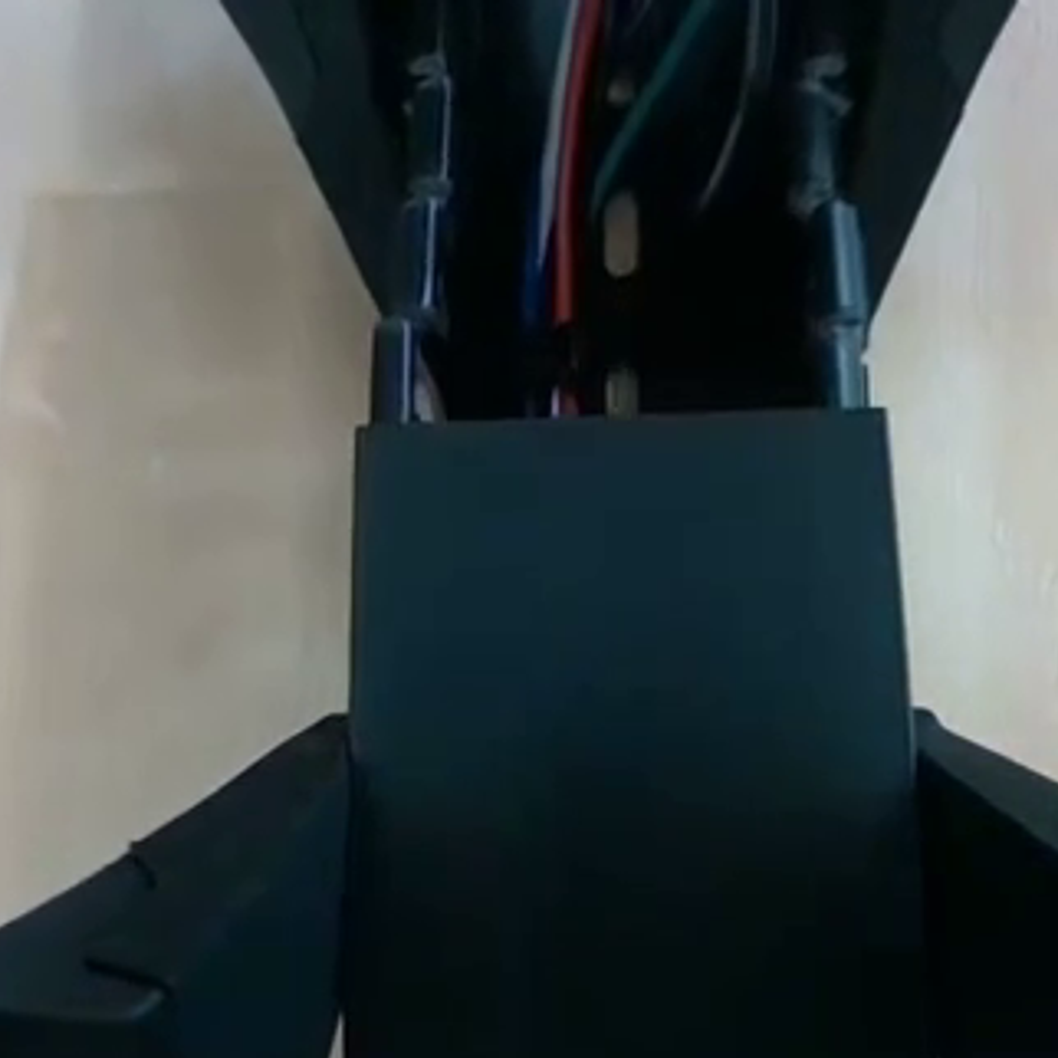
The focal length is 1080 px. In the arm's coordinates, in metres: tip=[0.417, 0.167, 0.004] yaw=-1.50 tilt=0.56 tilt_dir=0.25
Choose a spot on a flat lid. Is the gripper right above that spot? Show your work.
Flat lid: at (632, 819)
Going straight down, the gripper lands at: (659, 777)
Error right in the picture ≈ -0.002 m
Error up in the picture ≈ -0.004 m
Picture right, in the arm's axes = (cos(yaw), sin(yaw)) = (cos(-1.50), sin(-1.50)) = (0.071, -0.997)
Picture up, in the arm's axes = (-sin(yaw), cos(yaw)) = (0.997, 0.071)
Move = error right * picture right + error up * picture up = -0.002 * (0.071, -0.997) + (-0.004) * (0.997, 0.071) = (-0.004, 0.002) m
New position = tip + move = (0.417, 0.167) + (-0.004, 0.002) = (0.413, 0.169) m
Distance to move = sqrt((-0.004)^2 + 0.002^2) = 0.004 m
Lined up (within 0.02 m)? 0.004 < 0.02, so yes
